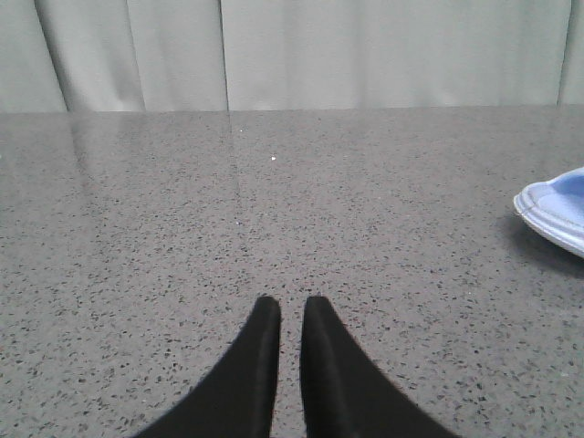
How far are the spot at x=359, y=54 and the spot at x=79, y=318 from each other, in cm? Answer: approximately 47.4 cm
What distance separates the spot at x=516, y=200 from the camera, in cm? Answer: approximately 29.1 cm
So which is further, the spot at x=359, y=54 or the spot at x=343, y=395? Answer: the spot at x=359, y=54
what depth is the spot at x=79, y=318 at
I need it in cm. Answer: approximately 24.0 cm
Estimate, in the real 3D scene, the distance from the spot at x=288, y=422 to the spot at x=343, y=395. I need it in cm. Answer: approximately 12.2 cm
How far is the spot at x=145, y=383 from me, looking through this camera, in cm? Answer: approximately 20.0 cm
